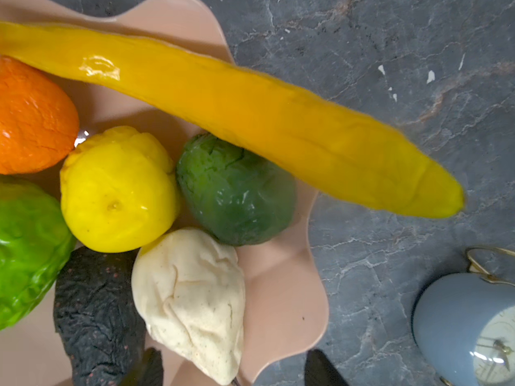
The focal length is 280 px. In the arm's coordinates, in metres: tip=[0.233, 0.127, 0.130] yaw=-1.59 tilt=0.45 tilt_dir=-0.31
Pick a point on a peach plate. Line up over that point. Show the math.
Peach plate: pixel (284, 298)
Going straight down, the gripper lands at: (219, 304)
Gap right in the picture ~ 0.044 m
Gap up in the picture ~ -0.008 m (measured in the arm's xy plane; from this camera angle, the point appears above the landing spot)
Picture right, in the arm's axes = (cos(yaw), sin(yaw)) = (cos(-1.59), sin(-1.59)) = (-0.019, -1.000)
Picture up, in the arm's axes = (-sin(yaw), cos(yaw)) = (1.000, -0.019)
Move = gap right * picture right + gap up * picture up = 0.044 * (-0.019, -1.000) + (-0.008) * (1.000, -0.019) = (-0.009, -0.044) m
Goal = tip + move = (0.233, 0.127) + (-0.009, -0.044) = (0.224, 0.083) m
Distance to move = sqrt((-0.009)**2 + (-0.044)**2) = 0.045 m
Lined up before the move (within 0.02 m)? 0.045 >= 0.02, so no
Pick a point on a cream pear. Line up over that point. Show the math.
Cream pear: pixel (195, 298)
Going straight down, the gripper lands at: (219, 304)
Gap right in the picture ~ -0.012 m
Gap up in the picture ~ 0.005 m
Picture right, in the arm's axes = (cos(yaw), sin(yaw)) = (cos(-1.59), sin(-1.59)) = (-0.019, -1.000)
Picture up, in the arm's axes = (-sin(yaw), cos(yaw)) = (1.000, -0.019)
Move = gap right * picture right + gap up * picture up = -0.012 * (-0.019, -1.000) + 0.005 * (1.000, -0.019) = (0.005, 0.012) m
Goal = tip + move = (0.233, 0.127) + (0.005, 0.012) = (0.238, 0.139) m
Distance to move = sqrt(0.005**2 + 0.012**2) = 0.013 m
Lined up before the move (within 0.02 m)? 0.013 < 0.02, so yes
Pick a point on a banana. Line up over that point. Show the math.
Banana: pixel (199, 98)
Going straight down, the gripper lands at: (219, 304)
Gap right in the picture ~ -0.009 m
Gap up in the picture ~ 0.094 m
Picture right, in the arm's axes = (cos(yaw), sin(yaw)) = (cos(-1.59), sin(-1.59)) = (-0.019, -1.000)
Picture up, in the arm's axes = (-sin(yaw), cos(yaw)) = (1.000, -0.019)
Move = gap right * picture right + gap up * picture up = -0.009 * (-0.019, -1.000) + 0.094 * (1.000, -0.019) = (0.094, 0.007) m
Goal = tip + move = (0.233, 0.127) + (0.094, 0.007) = (0.327, 0.134) m
Distance to move = sqrt(0.094**2 + 0.007**2) = 0.094 m
Lined up before the move (within 0.02 m)? 0.094 >= 0.02, so no
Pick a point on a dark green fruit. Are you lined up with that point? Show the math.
Dark green fruit: pixel (238, 189)
Going straight down, the gripper lands at: (219, 304)
Gap right in the picture ~ 0.009 m
Gap up in the picture ~ 0.056 m
Picture right, in the arm's axes = (cos(yaw), sin(yaw)) = (cos(-1.59), sin(-1.59)) = (-0.019, -1.000)
Picture up, in the arm's axes = (-sin(yaw), cos(yaw)) = (1.000, -0.019)
Move = gap right * picture right + gap up * picture up = 0.009 * (-0.019, -1.000) + 0.056 * (1.000, -0.019) = (0.056, -0.010) m
Goal = tip + move = (0.233, 0.127) + (0.056, -0.010) = (0.289, 0.117) m
Distance to move = sqrt(0.056**2 + (-0.010)**2) = 0.057 m
Lined up (within 0.02 m)? 0.057 >= 0.02, so no
